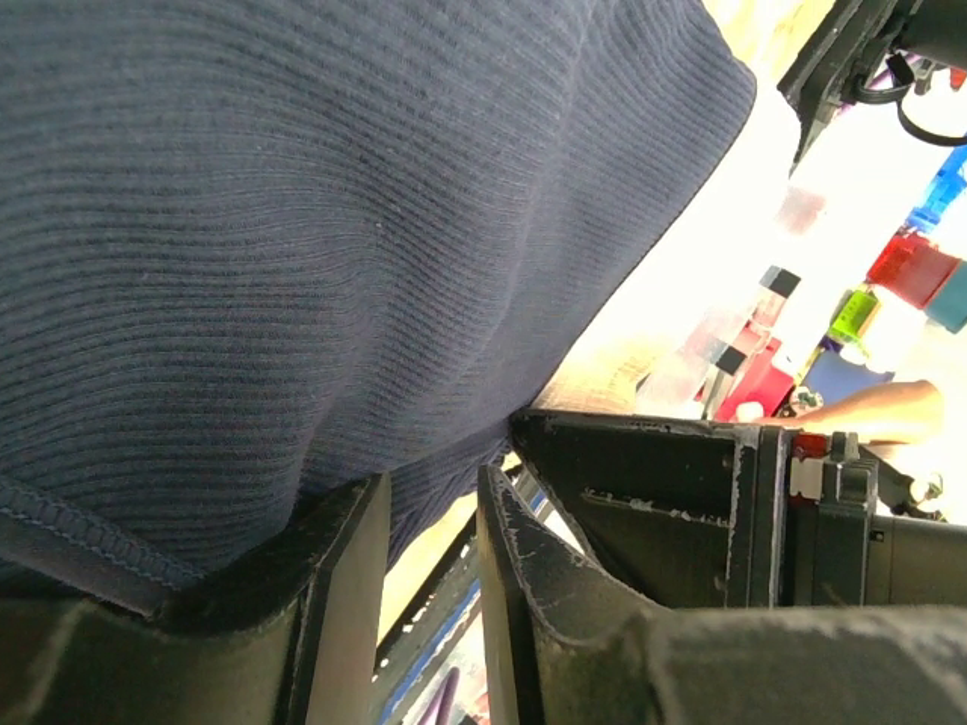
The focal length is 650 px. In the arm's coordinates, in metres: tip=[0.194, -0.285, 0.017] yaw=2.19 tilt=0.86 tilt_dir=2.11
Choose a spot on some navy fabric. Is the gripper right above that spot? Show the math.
Navy fabric: pixel (234, 237)
Where the gripper would land: (418, 463)
Error right in the picture ≈ -0.026 m
Error up in the picture ≈ 0.085 m
Picture right, in the arm's axes = (cos(yaw), sin(yaw)) = (cos(2.19), sin(2.19)) = (-0.580, 0.814)
Picture up, in the arm's axes = (-sin(yaw), cos(yaw)) = (-0.814, -0.580)
Move = error right × picture right + error up × picture up = -0.026 × (-0.580, 0.814) + 0.085 × (-0.814, -0.580) = (-0.054, -0.070) m
Target = tip + move = (0.194, -0.285) + (-0.054, -0.070) = (0.140, -0.355) m
Length of the move = √((-0.054)² + (-0.070)²) = 0.088 m
Lined up (within 0.02 m)? 0.088 ≥ 0.02, so no
